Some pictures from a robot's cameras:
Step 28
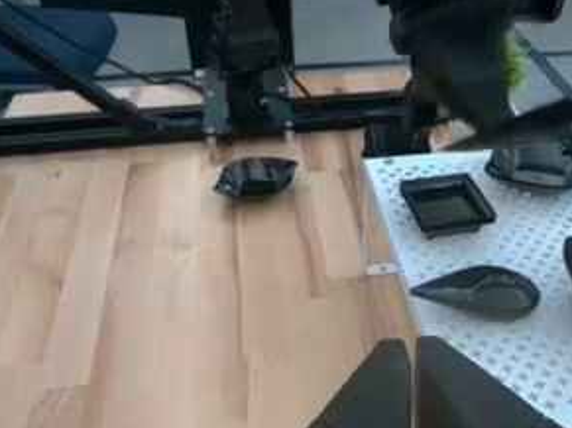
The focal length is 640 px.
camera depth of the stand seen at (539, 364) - 39.7 cm
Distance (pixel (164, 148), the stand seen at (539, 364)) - 62.8 cm
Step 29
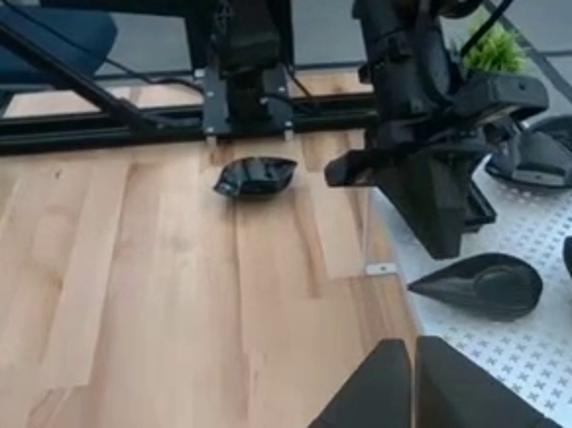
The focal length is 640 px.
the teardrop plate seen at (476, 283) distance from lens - 43.3 cm
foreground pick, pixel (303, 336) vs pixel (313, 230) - pixel (303, 336)
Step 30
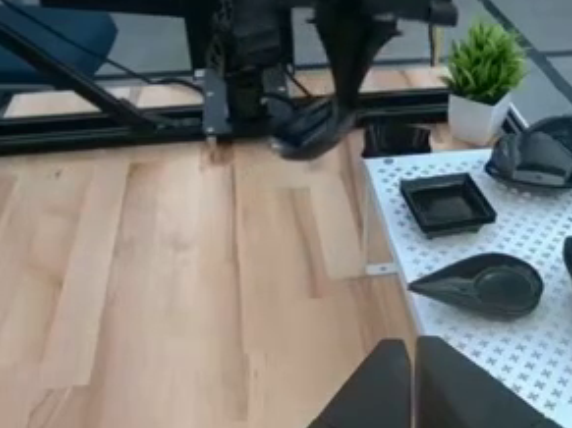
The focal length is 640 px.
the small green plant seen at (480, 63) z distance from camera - 80.5 cm
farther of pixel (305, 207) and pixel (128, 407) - pixel (305, 207)
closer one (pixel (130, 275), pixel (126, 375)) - pixel (126, 375)
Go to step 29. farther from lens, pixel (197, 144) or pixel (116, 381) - pixel (197, 144)
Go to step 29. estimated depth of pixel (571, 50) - 317.4 cm
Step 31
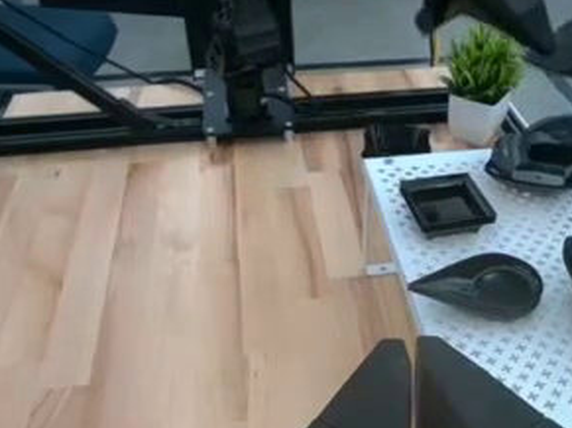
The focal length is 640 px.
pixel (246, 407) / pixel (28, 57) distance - 52.3 cm
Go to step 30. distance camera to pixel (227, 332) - 62.1 cm
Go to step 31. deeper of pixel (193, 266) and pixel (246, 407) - pixel (193, 266)
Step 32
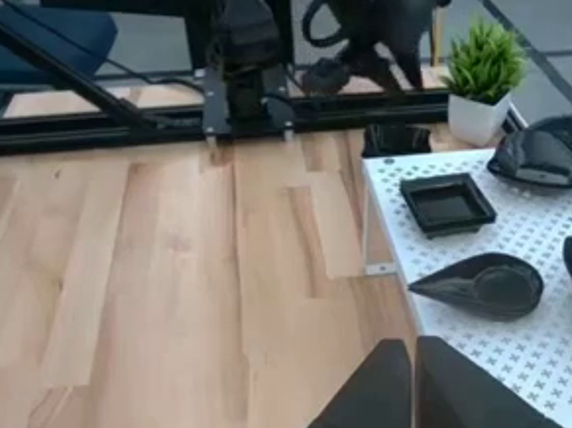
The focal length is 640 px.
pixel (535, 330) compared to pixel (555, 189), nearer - pixel (535, 330)
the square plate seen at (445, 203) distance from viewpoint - 52.6 cm
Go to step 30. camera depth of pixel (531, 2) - 370.0 cm
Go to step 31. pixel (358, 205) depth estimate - 77.2 cm
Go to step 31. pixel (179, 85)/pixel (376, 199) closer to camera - pixel (376, 199)
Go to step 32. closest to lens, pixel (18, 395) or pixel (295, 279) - pixel (18, 395)
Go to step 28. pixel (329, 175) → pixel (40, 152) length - 39.4 cm
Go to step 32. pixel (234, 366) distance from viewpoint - 58.7 cm
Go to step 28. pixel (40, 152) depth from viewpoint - 90.0 cm
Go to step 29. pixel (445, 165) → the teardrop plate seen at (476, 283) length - 8.6 cm
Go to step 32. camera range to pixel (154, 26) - 301.6 cm
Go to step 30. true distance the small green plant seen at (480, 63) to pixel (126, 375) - 56.4 cm
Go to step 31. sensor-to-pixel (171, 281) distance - 68.5 cm
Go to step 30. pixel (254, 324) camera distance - 62.8 cm
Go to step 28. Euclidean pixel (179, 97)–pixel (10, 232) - 34.2 cm
